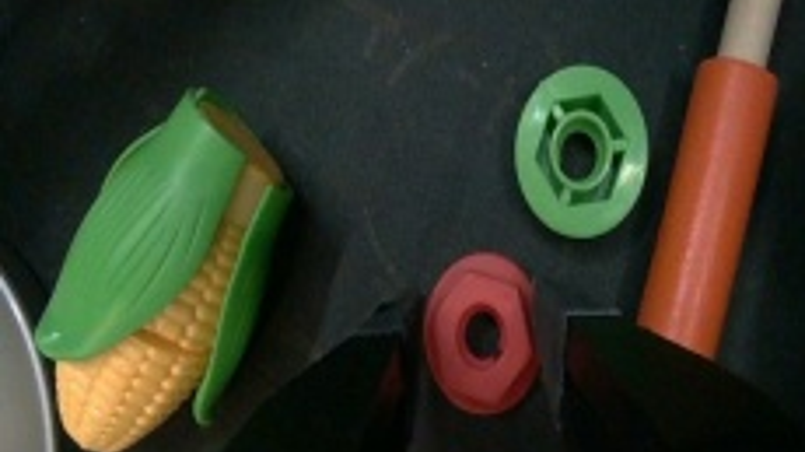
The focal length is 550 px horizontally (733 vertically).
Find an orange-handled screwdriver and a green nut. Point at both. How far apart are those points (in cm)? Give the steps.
Orange-handled screwdriver: pixel (698, 250), depth ≈ 13.2 cm
Green nut: pixel (579, 134), depth ≈ 14.5 cm
Difference across the image ≈ 3.4 cm
Depth difference = 14.5 − 13.2 = 1.3 cm
Total distance = √(difference across the image² + depth difference²) = √(3.4² + 1.3²) = 3.6 cm
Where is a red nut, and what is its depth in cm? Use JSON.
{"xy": [477, 327], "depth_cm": 14.9}
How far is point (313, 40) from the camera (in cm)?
16.1
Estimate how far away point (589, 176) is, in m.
0.14
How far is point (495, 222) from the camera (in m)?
0.15
